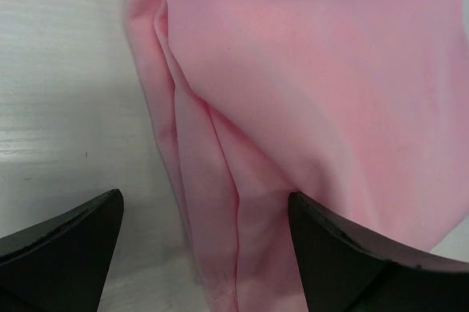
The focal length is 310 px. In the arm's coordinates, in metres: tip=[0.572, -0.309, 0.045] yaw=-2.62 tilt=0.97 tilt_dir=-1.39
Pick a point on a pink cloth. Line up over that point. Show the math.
Pink cloth: at (326, 90)
Going straight down, the gripper lands at: (205, 196)
Gap right in the picture ≈ 0.058 m
Gap up in the picture ≈ 0.053 m
Picture right, in the arm's axes = (cos(yaw), sin(yaw)) = (cos(-2.62), sin(-2.62)) = (-0.867, -0.498)
Picture up, in the arm's axes = (-sin(yaw), cos(yaw)) = (0.498, -0.867)
Move = gap right × picture right + gap up × picture up = 0.058 × (-0.867, -0.498) + 0.053 × (0.498, -0.867) = (-0.024, -0.075) m
Goal = tip + move = (0.572, -0.309) + (-0.024, -0.075) = (0.548, -0.384) m
Length of the move = √((-0.024)² + (-0.075)²) = 0.079 m
Already lined up (within 0.02 m)? 0.079 ≥ 0.02, so no
